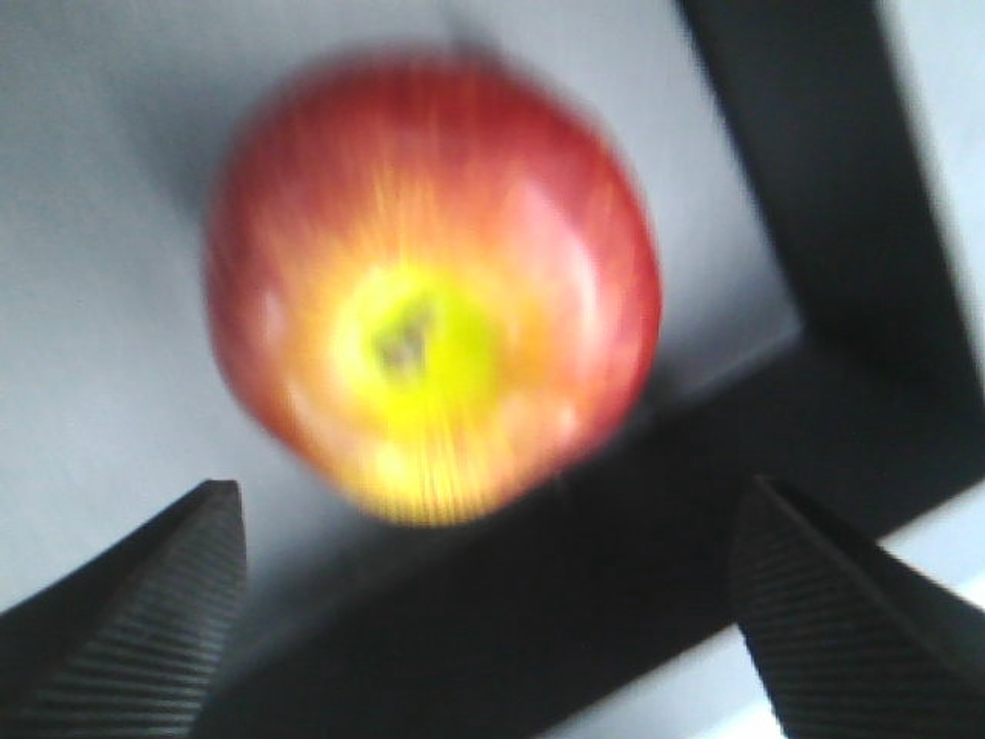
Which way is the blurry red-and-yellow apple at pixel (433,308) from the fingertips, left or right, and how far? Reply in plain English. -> Compared with the fingertips, the blurry red-and-yellow apple at pixel (433,308) sits off to the side by 0.8 centimeters left.
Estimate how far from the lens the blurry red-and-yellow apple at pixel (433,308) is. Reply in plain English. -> Seen from the camera, the blurry red-and-yellow apple at pixel (433,308) lies at a depth of 11.8 centimeters.
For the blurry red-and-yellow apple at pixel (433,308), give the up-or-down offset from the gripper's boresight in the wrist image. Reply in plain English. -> In end-effector coordinates, the vertical delta from the gripper's pointing axis to the blurry red-and-yellow apple at pixel (433,308) is 3.5 centimeters up.
